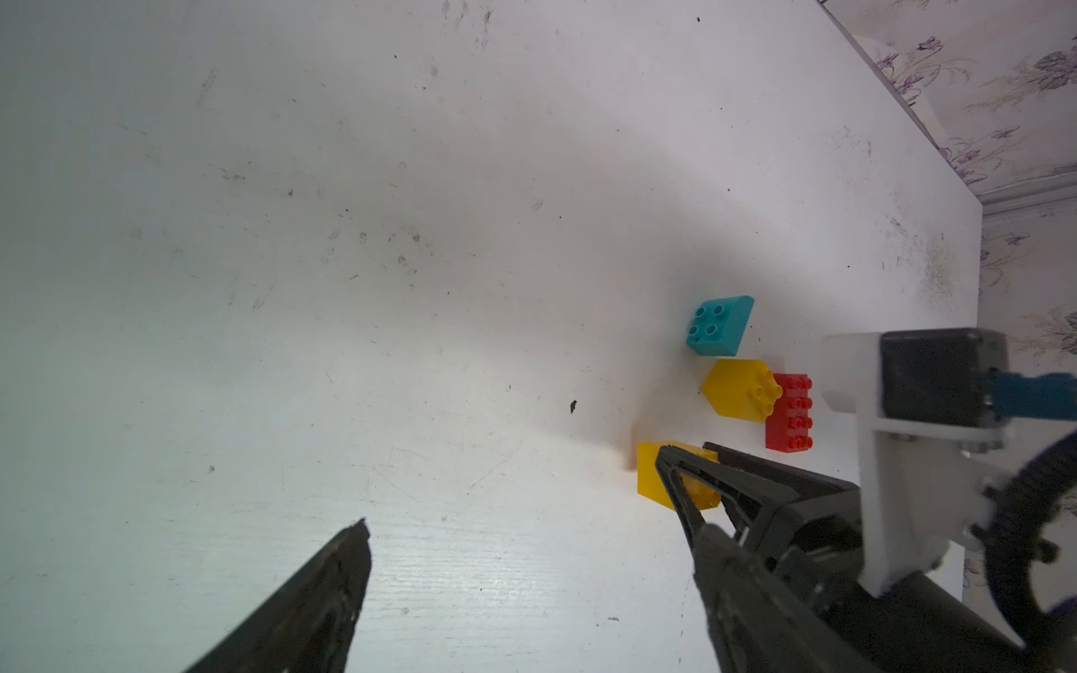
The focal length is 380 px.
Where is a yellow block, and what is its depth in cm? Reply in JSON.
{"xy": [742, 391], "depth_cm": 28.1}
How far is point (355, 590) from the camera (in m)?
0.090
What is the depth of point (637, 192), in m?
0.287
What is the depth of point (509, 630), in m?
0.230
